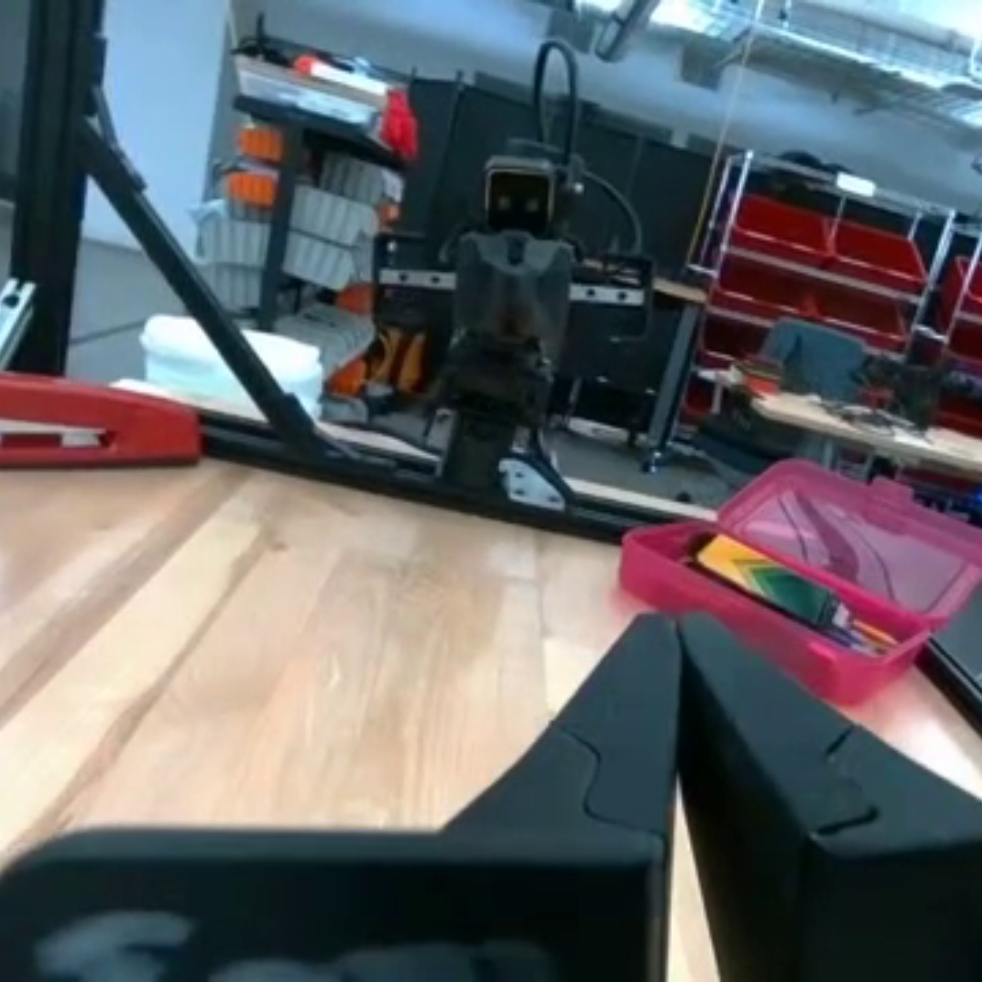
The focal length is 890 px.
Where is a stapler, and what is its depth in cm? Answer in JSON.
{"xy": [17, 421], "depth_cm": 60.0}
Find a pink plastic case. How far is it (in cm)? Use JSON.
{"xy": [901, 557], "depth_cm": 76.9}
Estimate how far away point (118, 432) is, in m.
0.644
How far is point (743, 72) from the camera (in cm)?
476.6
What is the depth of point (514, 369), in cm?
71.7
